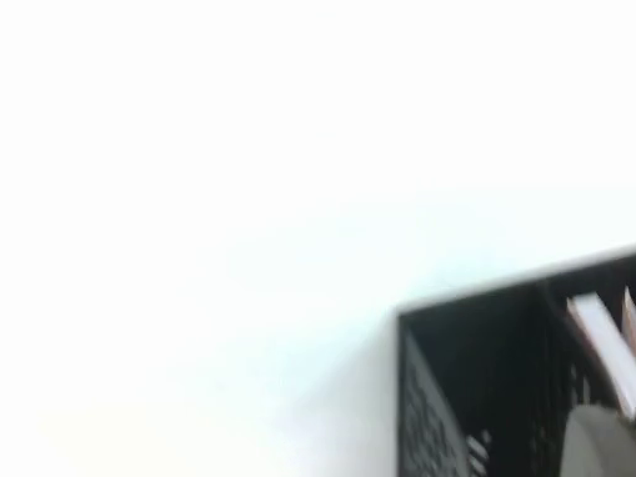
camera to the surface at (198, 179) distance pls
Report lengths in mm. No need to be exact.
Answer:
376 mm
What depth does the camera see the surface at (288, 290) at? Report lengths in mm. No need to be exact.
Answer:
426 mm
Does the surface at (306, 437) or the surface at (80, 190) sit farther from the camera?
Answer:
the surface at (306, 437)
For this image, is the camera closer to the surface at (569, 476) or not, when compared with the surface at (283, 231)?
Answer:
yes
camera to the surface at (175, 66) distance pls
Report lengths in mm. No need to be exact.
Answer:
348 mm
